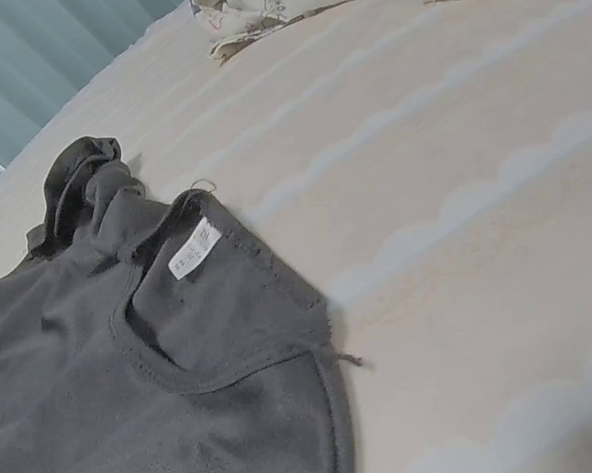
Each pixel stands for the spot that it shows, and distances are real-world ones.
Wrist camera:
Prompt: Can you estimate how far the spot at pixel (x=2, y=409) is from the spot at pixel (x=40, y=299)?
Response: Around 8.5 centimetres

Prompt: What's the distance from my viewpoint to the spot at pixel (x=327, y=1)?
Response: Around 36.4 centimetres

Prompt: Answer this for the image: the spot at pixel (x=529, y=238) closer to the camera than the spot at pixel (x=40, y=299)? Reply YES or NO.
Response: YES

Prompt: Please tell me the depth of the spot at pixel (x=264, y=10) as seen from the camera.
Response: Around 39.6 centimetres

